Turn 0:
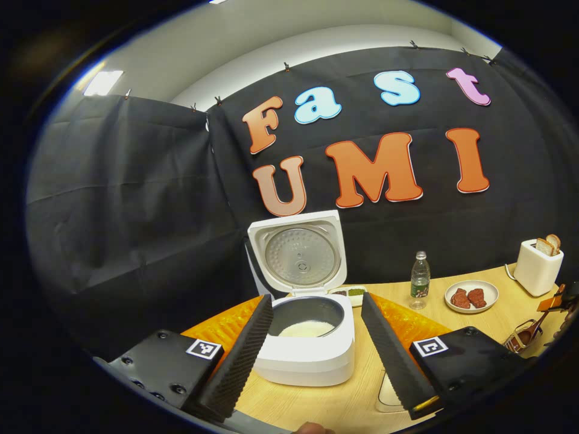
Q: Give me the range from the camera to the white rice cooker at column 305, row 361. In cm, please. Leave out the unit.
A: 21.6
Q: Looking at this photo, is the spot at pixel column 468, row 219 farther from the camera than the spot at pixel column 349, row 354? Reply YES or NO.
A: YES
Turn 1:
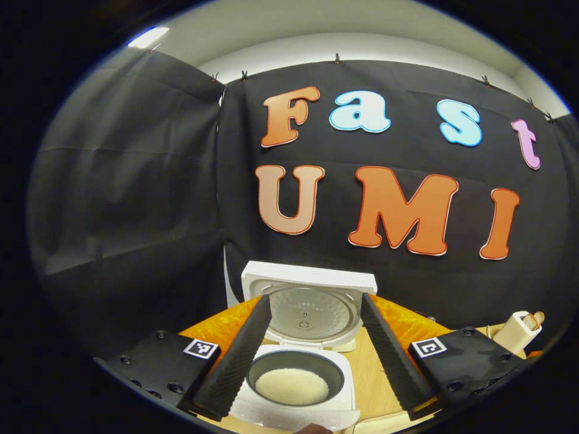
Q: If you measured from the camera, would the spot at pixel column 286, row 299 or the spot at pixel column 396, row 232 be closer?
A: spot at pixel column 286, row 299
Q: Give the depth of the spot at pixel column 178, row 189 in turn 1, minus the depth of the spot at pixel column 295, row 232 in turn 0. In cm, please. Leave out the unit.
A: 27.5
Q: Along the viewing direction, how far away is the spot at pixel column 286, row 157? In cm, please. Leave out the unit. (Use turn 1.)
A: 81.4
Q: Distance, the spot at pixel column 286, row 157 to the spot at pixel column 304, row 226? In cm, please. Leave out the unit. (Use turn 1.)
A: 35.7
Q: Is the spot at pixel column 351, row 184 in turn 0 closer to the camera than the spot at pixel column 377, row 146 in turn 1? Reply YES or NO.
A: NO
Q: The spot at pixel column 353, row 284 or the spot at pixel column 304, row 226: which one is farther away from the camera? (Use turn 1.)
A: spot at pixel column 304, row 226
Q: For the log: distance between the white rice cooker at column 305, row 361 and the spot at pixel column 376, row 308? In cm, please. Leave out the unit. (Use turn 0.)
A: 21.8
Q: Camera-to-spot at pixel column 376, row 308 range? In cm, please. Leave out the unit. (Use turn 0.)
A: 10.5
